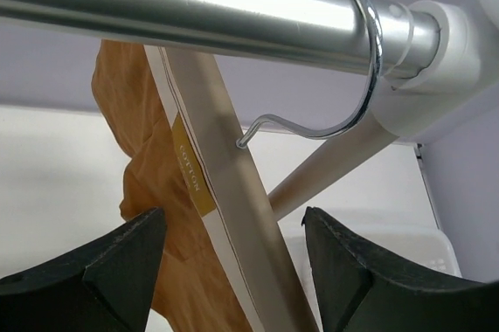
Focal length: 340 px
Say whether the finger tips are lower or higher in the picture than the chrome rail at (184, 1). The finger tips are lower in the picture.
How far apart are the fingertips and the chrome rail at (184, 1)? The gap is 9.8 centimeters.
